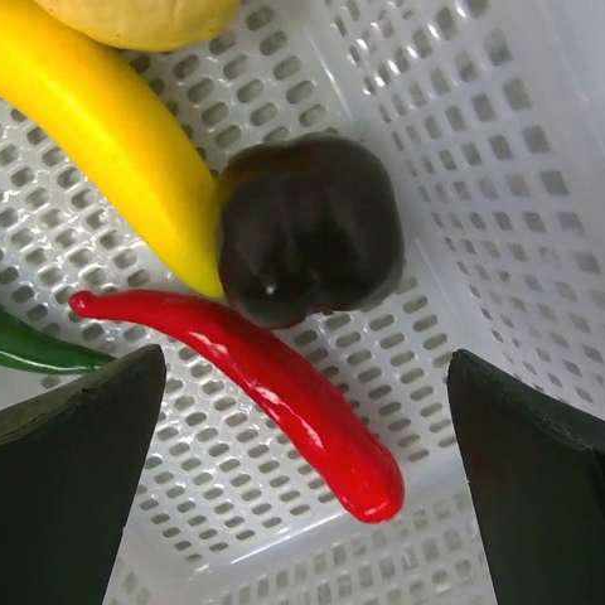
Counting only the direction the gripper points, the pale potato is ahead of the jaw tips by 59 millimeters.
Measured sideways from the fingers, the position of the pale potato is 48 millimeters left.
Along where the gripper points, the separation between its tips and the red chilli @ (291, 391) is 13 millimeters.
